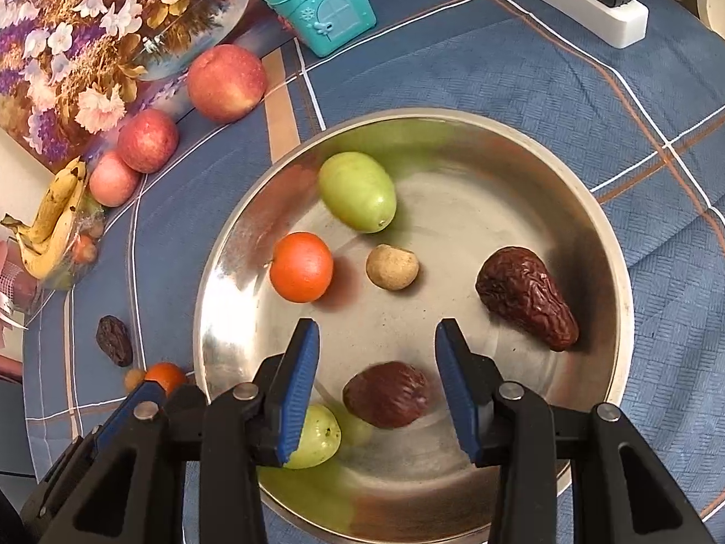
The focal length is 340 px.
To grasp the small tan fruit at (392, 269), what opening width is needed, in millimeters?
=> about 26 millimeters
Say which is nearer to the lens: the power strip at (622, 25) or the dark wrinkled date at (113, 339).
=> the power strip
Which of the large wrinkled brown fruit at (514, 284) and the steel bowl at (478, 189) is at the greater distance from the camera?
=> the steel bowl
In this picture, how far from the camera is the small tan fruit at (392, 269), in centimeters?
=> about 16.5 centimeters
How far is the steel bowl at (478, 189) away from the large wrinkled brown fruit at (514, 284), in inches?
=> about 2.6 inches
